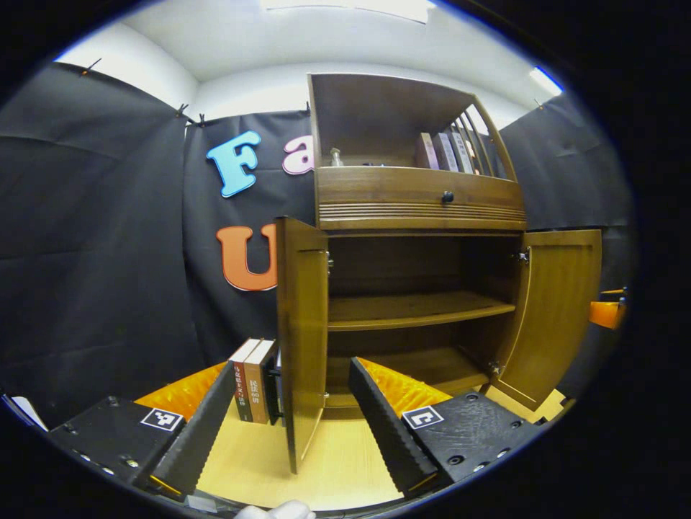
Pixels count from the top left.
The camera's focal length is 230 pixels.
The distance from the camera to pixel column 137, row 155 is 460 mm.
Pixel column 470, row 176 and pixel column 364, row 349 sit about 730 mm from each other.
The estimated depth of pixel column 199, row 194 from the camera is 778 mm.
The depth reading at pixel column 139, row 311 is 495 mm.
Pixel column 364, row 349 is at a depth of 813 mm.
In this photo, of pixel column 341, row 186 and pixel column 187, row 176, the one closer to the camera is pixel column 341, row 186.
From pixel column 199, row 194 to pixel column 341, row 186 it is 698 mm.
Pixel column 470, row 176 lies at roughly 457 mm from the camera.
